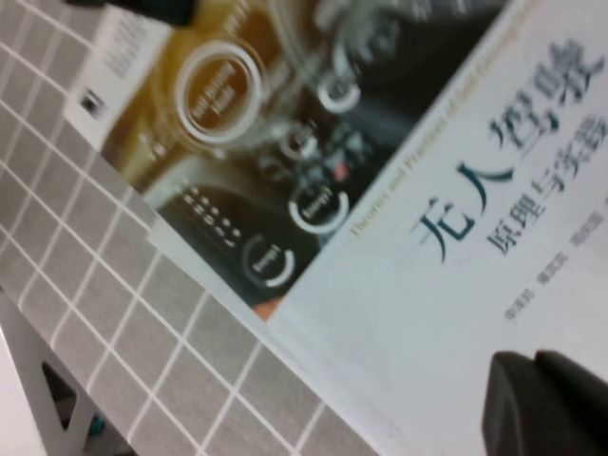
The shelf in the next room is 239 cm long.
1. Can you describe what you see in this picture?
A white book with Chinese writing and a brown-toned picture of a car interior on its cover lies on a grey surface with a grid of pale lines, with dark gripper parts at the edges of the view.
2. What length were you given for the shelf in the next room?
The shelf in the next room is 239 cm long.
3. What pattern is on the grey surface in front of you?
A grid of pale lines
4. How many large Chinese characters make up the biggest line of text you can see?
There are four large characters.
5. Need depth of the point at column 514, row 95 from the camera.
about 8.1 inches
